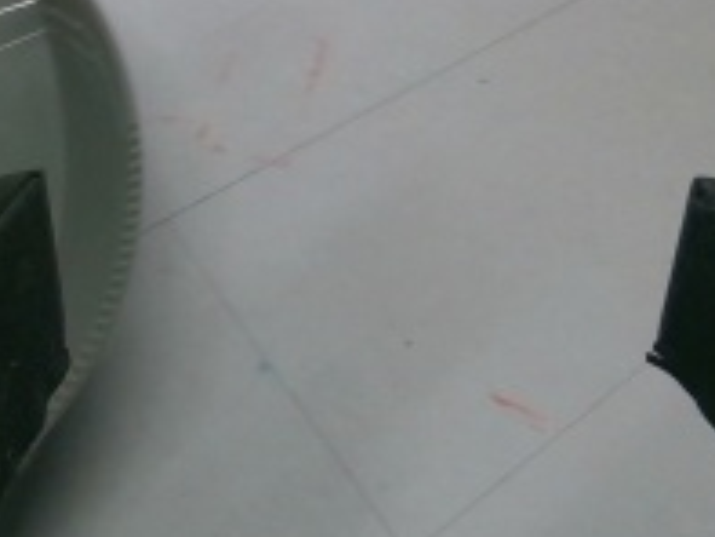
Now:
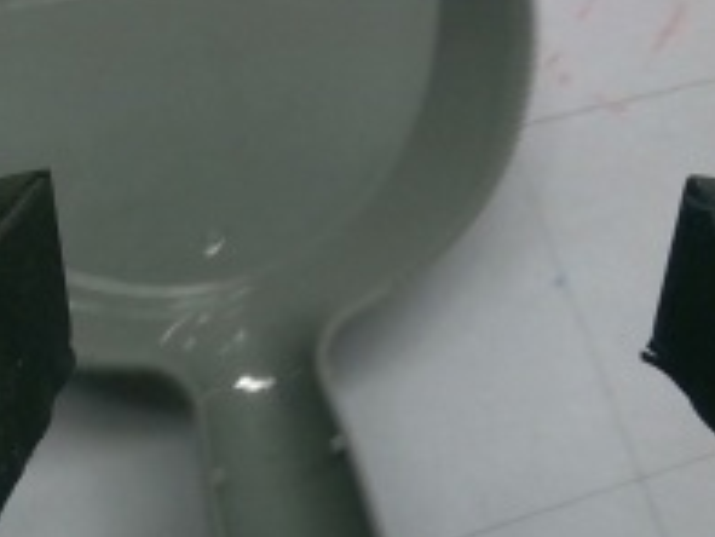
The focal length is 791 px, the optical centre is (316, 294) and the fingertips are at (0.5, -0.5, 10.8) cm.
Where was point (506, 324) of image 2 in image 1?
[215, 434]
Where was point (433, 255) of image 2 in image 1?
[88, 392]
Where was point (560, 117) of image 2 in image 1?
[224, 190]
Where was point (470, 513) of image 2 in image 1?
out of view
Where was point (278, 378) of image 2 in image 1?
out of view
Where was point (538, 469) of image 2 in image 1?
out of view
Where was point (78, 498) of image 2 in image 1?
out of view
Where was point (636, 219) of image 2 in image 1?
[332, 275]
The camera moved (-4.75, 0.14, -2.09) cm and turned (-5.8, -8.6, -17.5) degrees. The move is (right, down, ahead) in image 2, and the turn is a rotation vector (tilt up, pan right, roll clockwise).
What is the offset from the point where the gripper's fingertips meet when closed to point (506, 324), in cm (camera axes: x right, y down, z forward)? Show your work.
Same point in image 1: (215, 434)
Lens distortion: small
Corrected for the turn = (215, 434) rotated by (5.8, 8.6, 17.5) degrees = (308, 335)
Shift in x = 308 - 506 = -198 px
Pixels from centre = 308 - 316 = -8 px
Depth = (focal length * move right - pixels from centre * move ahead) / shift = (791 * (-4.75) - (-8) * (-2.09)) / (-198) = (-3757.25 - 16.72) / (-198) = -3773.97 / (-198) = 19.1 cm
Right of the camera = (x - centre x) * depth / focal length = (506 - 316) * 19.1 / 791 = 4.6 cm
Down from the camera = (y - centre y) * depth / focal length = (324 - 294) * 19.1 / 791 = 0.7 cm
Offset = (right, down, depth) - fingertips = (4.6, 0.7, 19.1) - (0.5, -0.5, 10.8) = (4.1, 1.2, 8.3) cm
Between the fingers? no
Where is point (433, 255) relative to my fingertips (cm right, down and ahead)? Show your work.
Same point in image 1: (88, 392)
Lens distortion: small
Corrected for the turn = (88, 392) rotated by (5.8, 8.6, 17.5) degrees = (205, 258)
Shift in x = 205 - 433 = -228 px
Pixels from centre = 205 - 316 = -111 px
Depth = (focal length * move right - pixels from centre * move ahead) / shift = (791 * (-4.75) - (-111) * (-2.09)) / (-228) = (-3757.25 - 231.99) / (-228) = -3989.24 / (-228) = 17.5 cm
Right of the camera = (x - centre x) * depth / focal length = (433 - 316) * 17.5 / 791 = 2.6 cm
Down from the camera = (y - centre y) * depth / focal length = (255 - 294) * 17.5 / 791 = -0.9 cm
Offset = (right, down, depth) - fingertips = (2.6, -0.9, 17.5) - (0.5, -0.5, 10.8) = (2.1, -0.4, 6.7) cm
Between the fingers? no
